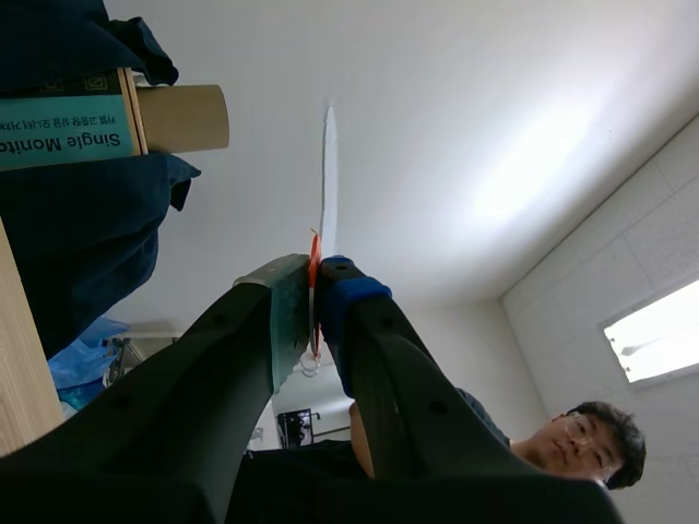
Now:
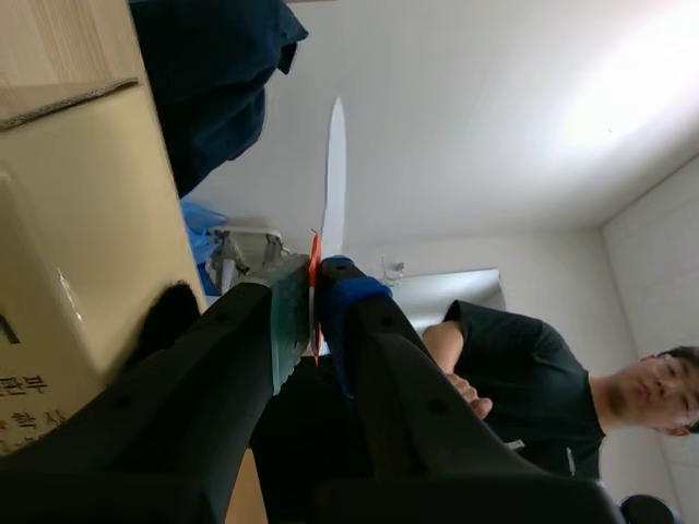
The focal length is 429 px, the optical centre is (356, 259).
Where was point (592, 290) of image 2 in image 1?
[501, 360]
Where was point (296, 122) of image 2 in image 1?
[199, 228]
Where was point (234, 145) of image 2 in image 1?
[124, 288]
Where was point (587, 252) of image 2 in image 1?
[492, 324]
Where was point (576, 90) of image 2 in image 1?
[461, 188]
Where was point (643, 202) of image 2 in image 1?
[532, 276]
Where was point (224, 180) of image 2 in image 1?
hidden
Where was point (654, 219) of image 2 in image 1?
[544, 291]
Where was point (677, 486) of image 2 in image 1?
out of view
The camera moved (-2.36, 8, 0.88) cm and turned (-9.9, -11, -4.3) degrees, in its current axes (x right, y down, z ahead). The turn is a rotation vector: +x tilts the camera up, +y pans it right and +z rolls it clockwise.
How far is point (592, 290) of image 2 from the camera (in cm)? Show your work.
Same point in image 1: (501, 360)
Lens distortion: small
Without the rotation = (501, 360) rotated by (9.9, 11, 4.3) degrees = (589, 304)
Shift in y = 304 - 290 = 14 px
Pixels from centre = 304 - 259 = 45 px
Depth = (focal length * move down - pixels from centre * move ahead) / shift = (429 * 8 - 45 * 0.88) / 14 = (3432 - 39.6) / 14 = 3392.4 / 14 = 242.3 cm
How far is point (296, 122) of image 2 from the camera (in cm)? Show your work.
Same point in image 1: (199, 228)
Lens distortion: small
Without the rotation = (199, 228) rotated by (9.9, 11, 4.3) degrees = (290, 147)
Shift in y = 147 - 122 = 25 px
Pixels from centre = 147 - 259 = -112 px
Depth = (focal length * move down - pixels from centre * move ahead) / shift = (429 * 8 - (-112) * 0.88) / 25 = (3432 - (-98.56)) / 25 = 3530.56 / 25 = 141.2 cm
